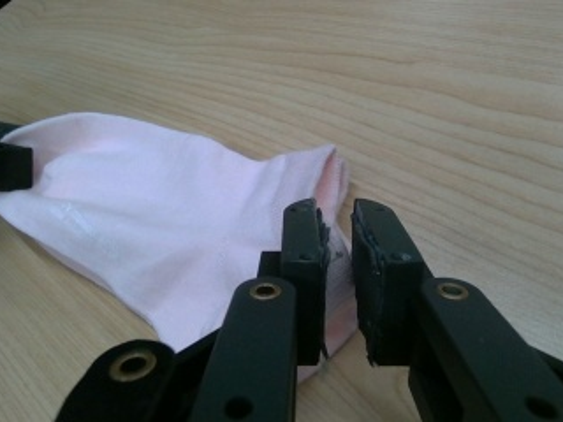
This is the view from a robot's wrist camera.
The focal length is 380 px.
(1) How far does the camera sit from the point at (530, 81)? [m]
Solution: 0.150
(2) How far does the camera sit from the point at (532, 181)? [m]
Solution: 0.128
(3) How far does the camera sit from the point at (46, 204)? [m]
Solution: 0.179
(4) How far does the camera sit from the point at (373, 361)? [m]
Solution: 0.079
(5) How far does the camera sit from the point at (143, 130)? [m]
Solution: 0.196
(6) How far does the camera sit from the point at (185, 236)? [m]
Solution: 0.153
